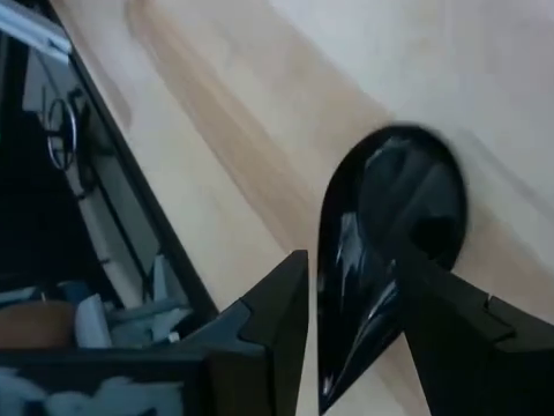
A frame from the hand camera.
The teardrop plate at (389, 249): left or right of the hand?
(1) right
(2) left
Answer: 1
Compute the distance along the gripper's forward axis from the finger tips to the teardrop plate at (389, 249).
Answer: 13 millimetres.
